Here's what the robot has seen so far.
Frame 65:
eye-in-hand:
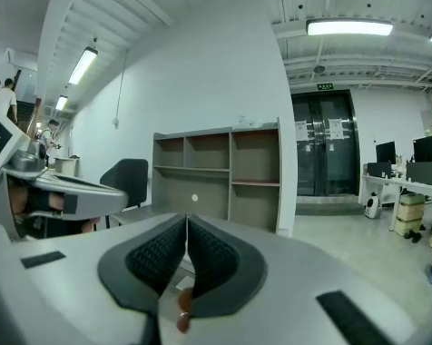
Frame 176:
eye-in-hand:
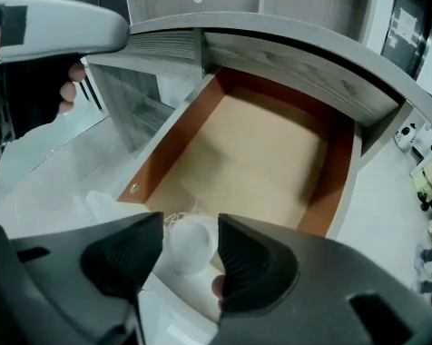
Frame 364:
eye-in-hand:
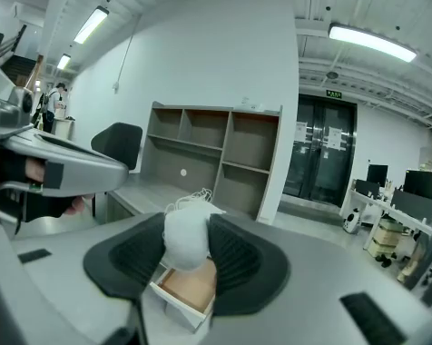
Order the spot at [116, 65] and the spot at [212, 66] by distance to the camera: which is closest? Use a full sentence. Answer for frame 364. Between the spot at [116, 65] and the spot at [212, 66], the one closer to the camera is the spot at [212, 66].
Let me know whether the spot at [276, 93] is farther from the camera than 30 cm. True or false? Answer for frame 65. True
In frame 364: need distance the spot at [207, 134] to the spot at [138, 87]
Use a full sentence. As the crow flies, the spot at [207, 134] to the spot at [138, 87] is 99.6 cm.
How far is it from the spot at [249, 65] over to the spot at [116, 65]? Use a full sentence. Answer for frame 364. Measured in 3D, the distance from the spot at [249, 65] to the spot at [116, 65] is 196.1 cm.
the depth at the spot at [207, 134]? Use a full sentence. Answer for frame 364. Along the camera's viewing axis, the spot at [207, 134] is 87.7 cm out.
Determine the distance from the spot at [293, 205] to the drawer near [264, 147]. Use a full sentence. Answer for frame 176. Between the spot at [293, 205] and the drawer near [264, 147], the distance is 8.0 cm.
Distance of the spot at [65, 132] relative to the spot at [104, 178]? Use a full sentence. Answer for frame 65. The segment joining the spot at [104, 178] and the spot at [65, 132] has a length of 508.5 cm.
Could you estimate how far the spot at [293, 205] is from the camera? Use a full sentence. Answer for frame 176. The picture puts the spot at [293, 205] at a depth of 16.0 cm.
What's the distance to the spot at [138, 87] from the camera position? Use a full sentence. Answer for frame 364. The z-distance from the camera to the spot at [138, 87] is 109.8 cm.
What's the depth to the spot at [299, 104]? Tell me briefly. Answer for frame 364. The depth of the spot at [299, 104] is 283.8 cm.
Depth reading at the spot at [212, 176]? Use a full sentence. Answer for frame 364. The spot at [212, 176] has a depth from the camera of 89.7 cm.
